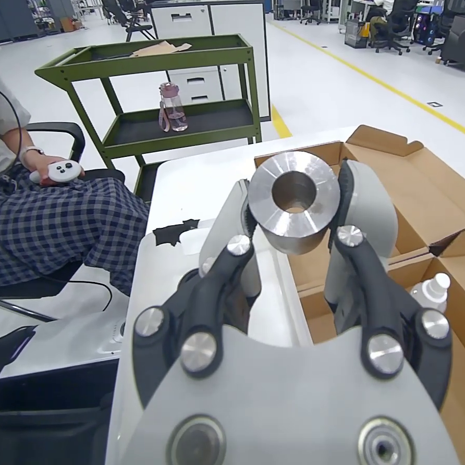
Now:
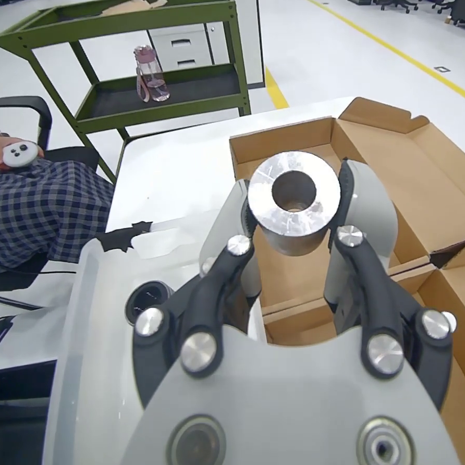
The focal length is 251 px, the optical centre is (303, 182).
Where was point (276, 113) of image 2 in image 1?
[286, 140]
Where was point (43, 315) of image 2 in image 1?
[67, 323]
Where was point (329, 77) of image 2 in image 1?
[330, 111]
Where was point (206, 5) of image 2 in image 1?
[227, 50]
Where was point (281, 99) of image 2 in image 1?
[285, 130]
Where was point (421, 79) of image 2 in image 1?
[416, 113]
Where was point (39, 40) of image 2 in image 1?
[78, 74]
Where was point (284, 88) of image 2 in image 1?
[288, 121]
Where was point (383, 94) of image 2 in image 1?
[381, 126]
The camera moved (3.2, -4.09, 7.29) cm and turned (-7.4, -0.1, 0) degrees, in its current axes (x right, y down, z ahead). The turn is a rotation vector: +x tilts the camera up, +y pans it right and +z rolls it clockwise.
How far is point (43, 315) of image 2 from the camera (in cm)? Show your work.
Same point in image 1: (67, 323)
Lens distortion: too large to triangulate
Depth ≈ 55.6 cm
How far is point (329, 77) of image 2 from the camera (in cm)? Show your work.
Same point in image 1: (330, 111)
Lens distortion: small
Without the rotation = (330, 111) rotated by (7.4, 0.1, 0) degrees = (332, 74)
Shift in x = 332 - 329 = 3 px, too small to triangulate
Depth ≈ 207.1 cm
